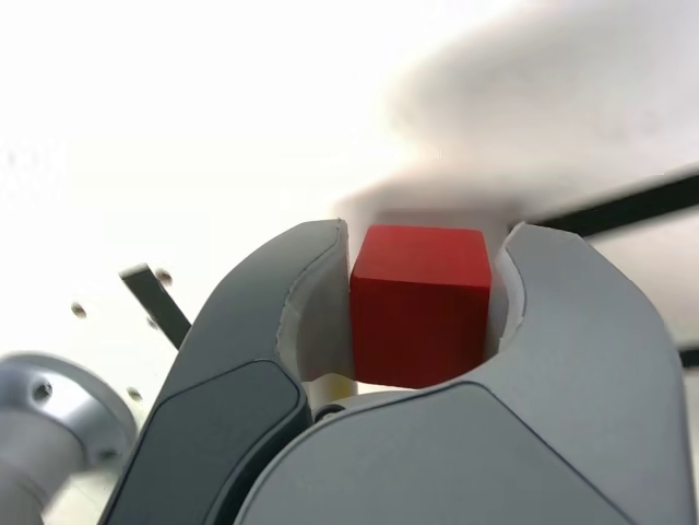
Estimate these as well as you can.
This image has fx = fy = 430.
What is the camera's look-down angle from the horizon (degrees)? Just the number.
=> 60
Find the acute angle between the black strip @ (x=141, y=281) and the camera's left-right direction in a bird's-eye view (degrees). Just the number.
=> 65
